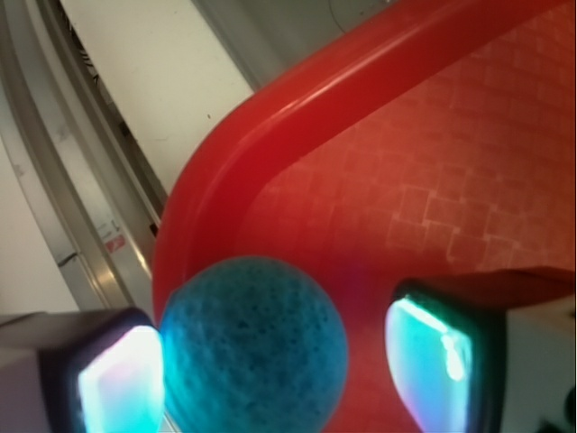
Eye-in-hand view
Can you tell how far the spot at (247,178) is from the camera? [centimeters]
The spot at (247,178) sits about 7.9cm away.
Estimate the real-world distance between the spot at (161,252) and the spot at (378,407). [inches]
About 2.9in, straight-line.
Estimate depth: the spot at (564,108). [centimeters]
Somewhere near 7.1cm.
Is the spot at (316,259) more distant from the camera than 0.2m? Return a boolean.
False
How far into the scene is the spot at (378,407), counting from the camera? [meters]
Approximately 0.079m.
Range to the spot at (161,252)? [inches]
3.0in, roughly.
